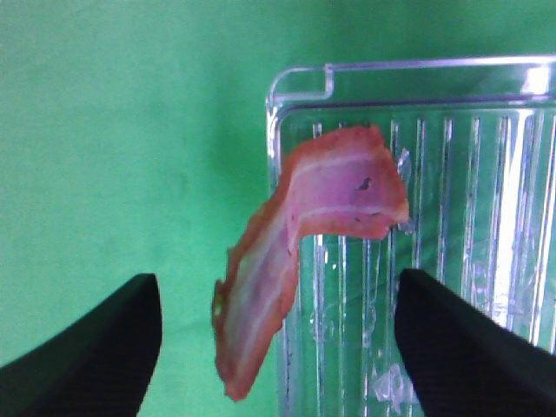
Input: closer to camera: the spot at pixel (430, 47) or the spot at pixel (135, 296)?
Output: The spot at pixel (135, 296)
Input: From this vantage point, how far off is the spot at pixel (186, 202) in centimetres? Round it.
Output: 20 centimeters
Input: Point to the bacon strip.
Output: (300, 226)
